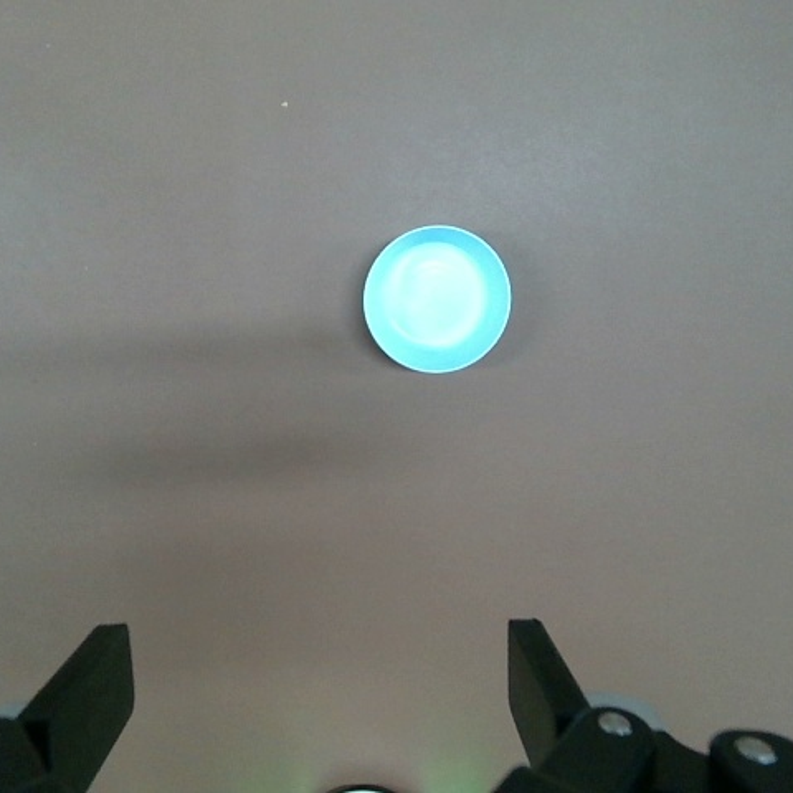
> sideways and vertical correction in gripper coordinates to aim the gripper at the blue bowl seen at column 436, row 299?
Shift 7.9 centimetres right and 10.0 centimetres up.
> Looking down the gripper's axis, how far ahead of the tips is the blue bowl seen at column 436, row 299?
Close to 40.8 centimetres.
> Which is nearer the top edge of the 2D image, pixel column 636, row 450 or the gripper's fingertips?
Pixel column 636, row 450 is closer to the top edge than the gripper's fingertips.
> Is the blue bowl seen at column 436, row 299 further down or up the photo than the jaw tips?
In the photo, the blue bowl seen at column 436, row 299 appears further up.
